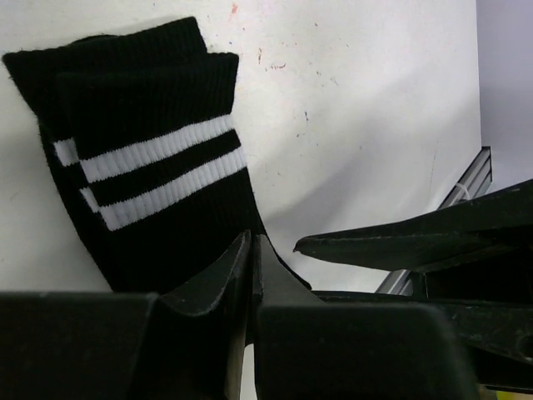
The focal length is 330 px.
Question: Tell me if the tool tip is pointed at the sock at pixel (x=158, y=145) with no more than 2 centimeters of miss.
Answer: Nope

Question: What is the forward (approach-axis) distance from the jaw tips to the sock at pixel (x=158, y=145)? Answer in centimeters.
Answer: 1.9

